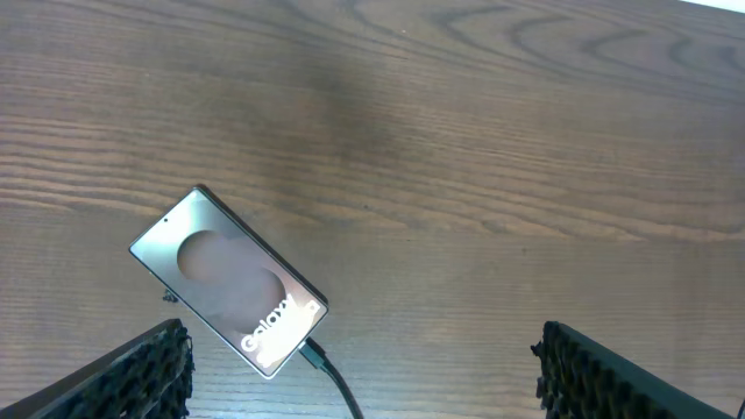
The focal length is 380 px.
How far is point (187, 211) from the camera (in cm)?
33.3
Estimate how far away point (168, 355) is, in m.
0.088
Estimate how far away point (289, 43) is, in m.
0.401
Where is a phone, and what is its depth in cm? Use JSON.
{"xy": [203, 251], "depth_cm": 32.9}
